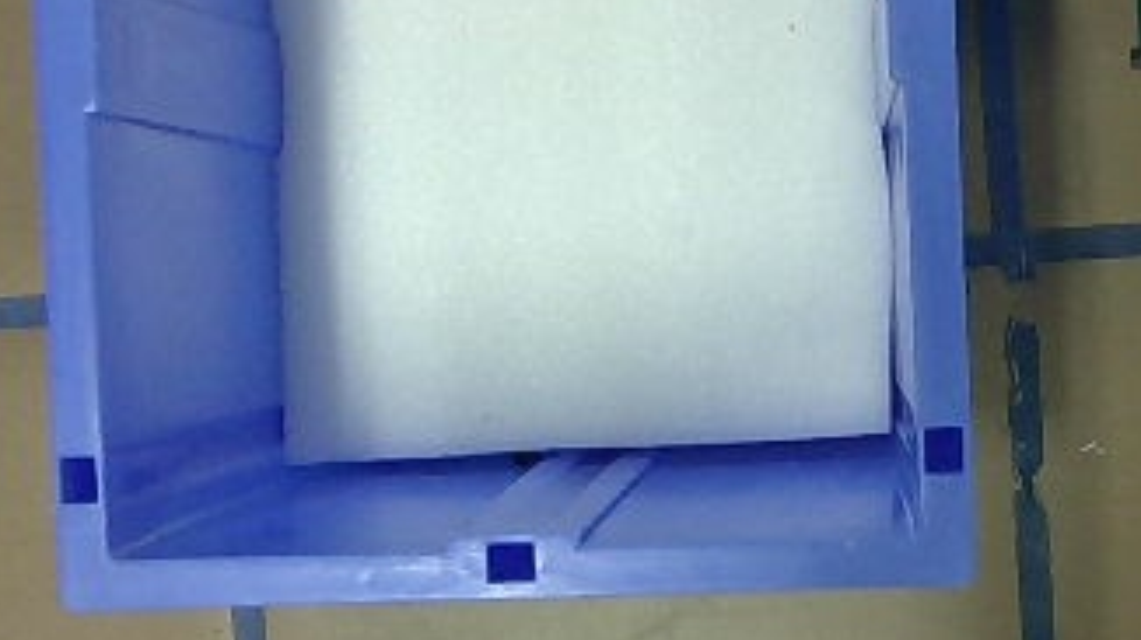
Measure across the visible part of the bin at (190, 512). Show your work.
Real size ≈ 20.2 cm
Edge pixels: (35, 35), (955, 8)
Size in pixels = √((955 − 35)² + (35 − 8)²) = 920 px
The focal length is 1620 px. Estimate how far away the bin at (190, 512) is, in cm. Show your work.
Distance = focal length × real size / size in pixels = 1620 × 20.2 / 920 = 35.6 cm
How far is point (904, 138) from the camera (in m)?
0.358
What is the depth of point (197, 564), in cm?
35.2
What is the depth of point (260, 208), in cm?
44.4
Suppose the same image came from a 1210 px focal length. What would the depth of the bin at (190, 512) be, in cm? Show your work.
Distance = focal length × real size / size in pixels = 1210 × 20.2 / 920 = 26.6 cm
